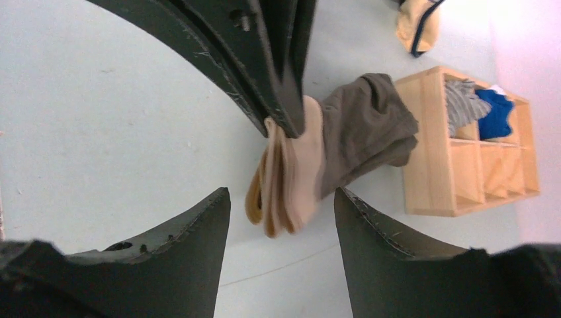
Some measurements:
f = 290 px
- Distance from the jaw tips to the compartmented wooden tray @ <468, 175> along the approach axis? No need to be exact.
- approximately 12 centimeters
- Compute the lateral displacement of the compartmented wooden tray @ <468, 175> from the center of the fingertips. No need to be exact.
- right 22 centimeters
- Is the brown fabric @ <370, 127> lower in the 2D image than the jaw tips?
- no
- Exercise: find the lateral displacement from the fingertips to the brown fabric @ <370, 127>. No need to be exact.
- right 8 centimeters
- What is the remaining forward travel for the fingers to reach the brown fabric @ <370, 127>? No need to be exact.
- approximately 9 centimeters
